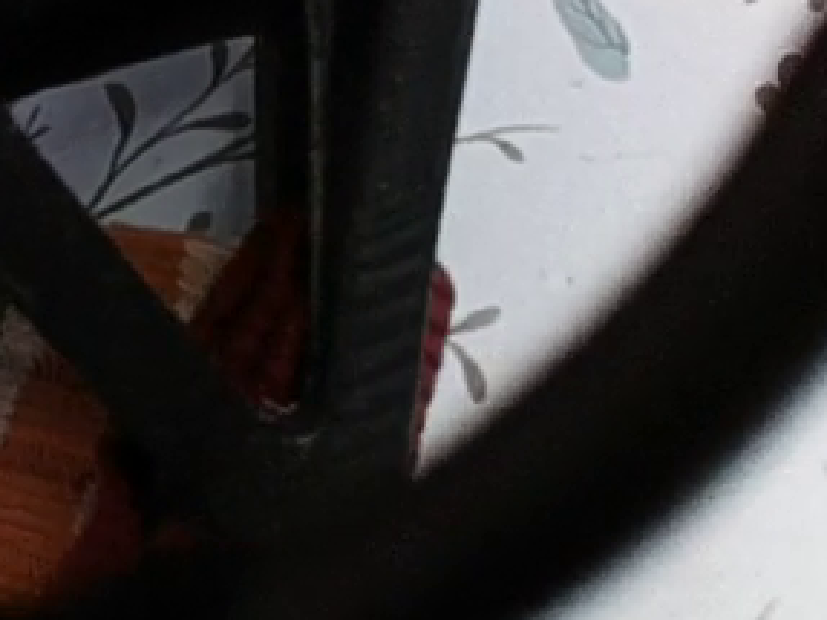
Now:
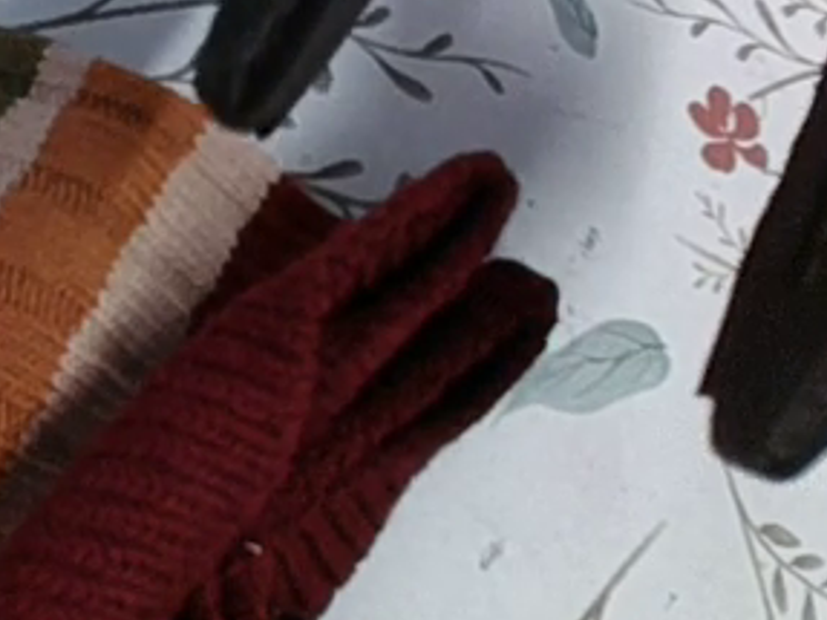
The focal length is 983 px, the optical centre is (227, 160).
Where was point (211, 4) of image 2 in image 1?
[199, 169]
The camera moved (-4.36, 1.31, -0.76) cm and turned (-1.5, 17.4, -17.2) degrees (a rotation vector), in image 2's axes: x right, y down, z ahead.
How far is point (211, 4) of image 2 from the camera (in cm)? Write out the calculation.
In image 1: (199, 169)
Lens distortion: small
With the camera's turn undone = (199, 169) rotated by (1.5, -17.4, 17.2) degrees = (-105, 88)
Parallax in x = -105 - 211 = -316 px
Pixels from centre = -105 - 227 = -332 px
Depth = (focal length · move right - pixels from centre · move ahead) / parallax = (983 · (-4.36) - (-332) · (-0.76)) / (-316) = (-4285.88 - 252.32) / (-316) = -4538.2 / (-316) = 14.4 cm
